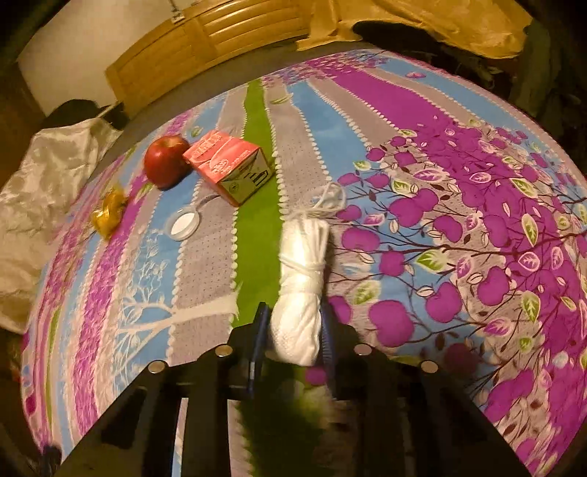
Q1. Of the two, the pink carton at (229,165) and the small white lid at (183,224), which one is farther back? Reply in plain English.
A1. Ranking the pink carton at (229,165) and the small white lid at (183,224) by depth, the farther comes out as the small white lid.

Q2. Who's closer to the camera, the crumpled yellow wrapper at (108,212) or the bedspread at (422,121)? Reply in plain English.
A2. Of the crumpled yellow wrapper at (108,212) and the bedspread at (422,121), nearest the camera position is the bedspread.

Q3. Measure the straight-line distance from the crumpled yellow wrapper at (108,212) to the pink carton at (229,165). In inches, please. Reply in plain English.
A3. As the crow flies, the crumpled yellow wrapper at (108,212) to the pink carton at (229,165) is 9.3 in.

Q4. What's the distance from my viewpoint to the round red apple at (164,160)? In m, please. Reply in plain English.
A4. The depth of the round red apple at (164,160) is 0.231 m.

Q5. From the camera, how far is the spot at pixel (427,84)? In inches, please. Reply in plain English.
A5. The camera is separated from the spot at pixel (427,84) by 9.1 in.

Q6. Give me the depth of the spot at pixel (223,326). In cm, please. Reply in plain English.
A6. The range from the camera to the spot at pixel (223,326) is 13.4 cm.

